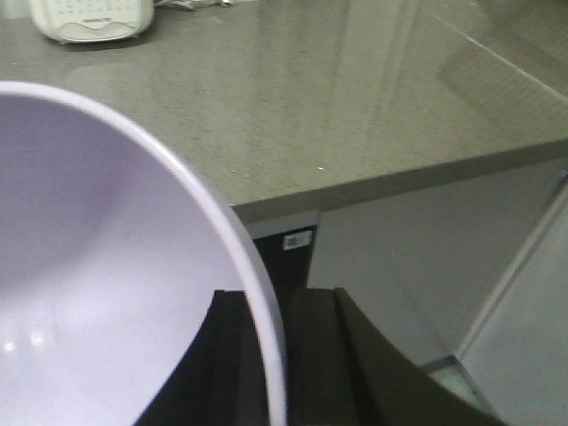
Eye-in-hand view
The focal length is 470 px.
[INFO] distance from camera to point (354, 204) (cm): 66.0
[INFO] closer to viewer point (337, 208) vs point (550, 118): point (337, 208)
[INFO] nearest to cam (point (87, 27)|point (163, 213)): point (163, 213)
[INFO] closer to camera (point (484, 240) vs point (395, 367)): point (395, 367)
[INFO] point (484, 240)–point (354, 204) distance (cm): 35.6
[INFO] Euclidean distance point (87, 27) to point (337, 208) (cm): 52.2
